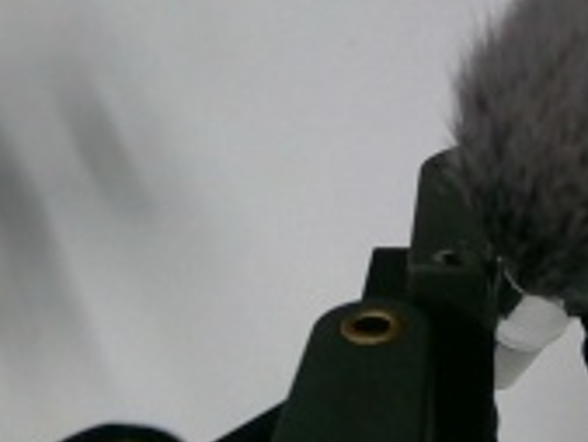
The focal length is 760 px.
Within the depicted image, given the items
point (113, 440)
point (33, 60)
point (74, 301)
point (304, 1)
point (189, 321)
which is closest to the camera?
point (113, 440)

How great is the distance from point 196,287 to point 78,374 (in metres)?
0.062

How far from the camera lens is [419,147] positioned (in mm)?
345

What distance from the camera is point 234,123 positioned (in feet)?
1.297

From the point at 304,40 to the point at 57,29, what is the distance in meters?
0.165

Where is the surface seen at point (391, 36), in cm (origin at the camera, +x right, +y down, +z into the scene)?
(5.0, -9.5, 38.2)

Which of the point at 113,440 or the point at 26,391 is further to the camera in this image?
the point at 26,391

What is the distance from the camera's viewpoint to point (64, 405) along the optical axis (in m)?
0.359

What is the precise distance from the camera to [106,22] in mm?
468

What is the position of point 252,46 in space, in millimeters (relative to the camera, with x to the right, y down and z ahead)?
(-21, -94, 415)

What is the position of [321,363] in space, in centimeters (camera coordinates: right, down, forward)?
(0.3, 1.3, 7.0)

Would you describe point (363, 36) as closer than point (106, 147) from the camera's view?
Yes

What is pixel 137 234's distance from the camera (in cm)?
38.7

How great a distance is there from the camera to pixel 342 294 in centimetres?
32.8

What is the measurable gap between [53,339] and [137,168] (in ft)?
0.293

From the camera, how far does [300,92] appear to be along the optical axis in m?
0.388

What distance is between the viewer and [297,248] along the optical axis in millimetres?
347

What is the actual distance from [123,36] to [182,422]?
0.233 metres

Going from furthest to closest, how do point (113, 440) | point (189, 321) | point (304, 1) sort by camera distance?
point (304, 1) → point (189, 321) → point (113, 440)

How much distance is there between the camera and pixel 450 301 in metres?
0.078

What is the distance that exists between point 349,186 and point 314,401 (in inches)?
11.35
